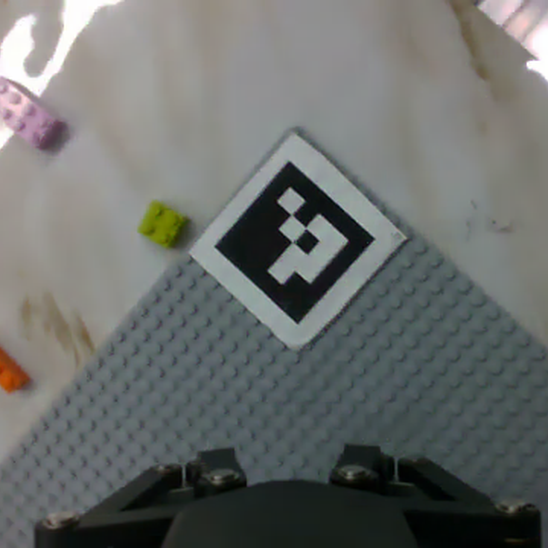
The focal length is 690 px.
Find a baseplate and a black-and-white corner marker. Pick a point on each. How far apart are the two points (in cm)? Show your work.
Baseplate: at (425, 378), depth ≈ 30.2 cm
Black-and-white corner marker: at (300, 238), depth ≈ 31.7 cm
Difference across the image ≈ 8.3 cm
Depth difference = 31.7 − 30.2 = 1.5 cm
Straight-line distance = √(difference across the image² + depth difference²) = √(8.3² + 1.5²) = 8.4 cm
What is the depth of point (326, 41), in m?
0.319
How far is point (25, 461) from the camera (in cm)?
34.4
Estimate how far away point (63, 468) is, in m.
0.339
